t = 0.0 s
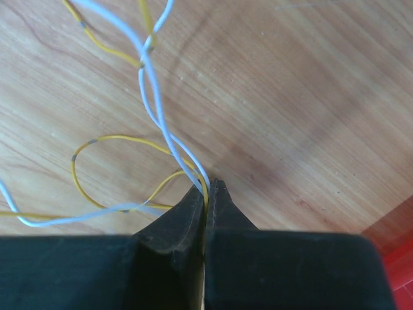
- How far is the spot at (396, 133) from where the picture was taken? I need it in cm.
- 14 centimetres.
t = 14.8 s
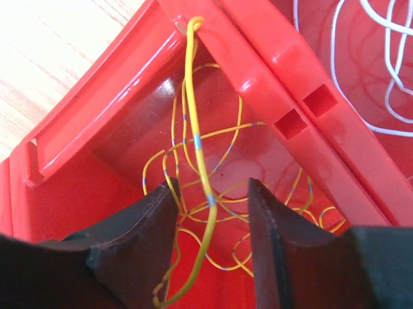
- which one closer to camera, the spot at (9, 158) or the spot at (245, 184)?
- The spot at (9, 158).
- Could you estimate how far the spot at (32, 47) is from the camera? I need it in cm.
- 15 centimetres.
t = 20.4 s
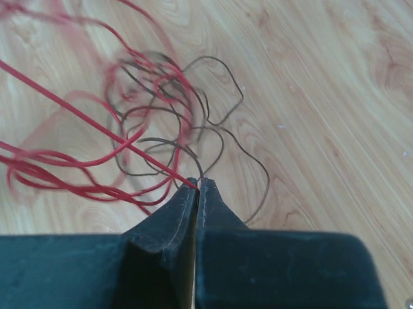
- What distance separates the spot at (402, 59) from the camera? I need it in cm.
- 30 centimetres.
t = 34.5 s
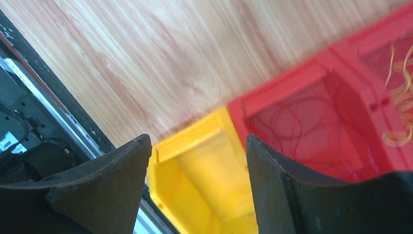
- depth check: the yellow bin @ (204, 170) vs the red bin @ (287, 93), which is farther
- The yellow bin.
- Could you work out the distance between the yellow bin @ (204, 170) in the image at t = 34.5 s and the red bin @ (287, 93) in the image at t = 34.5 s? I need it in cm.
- 16 centimetres.
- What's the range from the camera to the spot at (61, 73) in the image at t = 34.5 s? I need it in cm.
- 29 centimetres.
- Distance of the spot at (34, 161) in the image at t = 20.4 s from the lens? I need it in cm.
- 35 centimetres.
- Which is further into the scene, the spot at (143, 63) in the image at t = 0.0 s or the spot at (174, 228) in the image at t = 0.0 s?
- The spot at (143, 63) in the image at t = 0.0 s.
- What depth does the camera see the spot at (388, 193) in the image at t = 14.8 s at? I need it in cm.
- 8 centimetres.
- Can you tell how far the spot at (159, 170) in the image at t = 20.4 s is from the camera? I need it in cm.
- 32 centimetres.
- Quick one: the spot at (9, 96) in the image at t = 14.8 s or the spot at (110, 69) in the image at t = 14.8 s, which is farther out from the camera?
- The spot at (9, 96) in the image at t = 14.8 s.
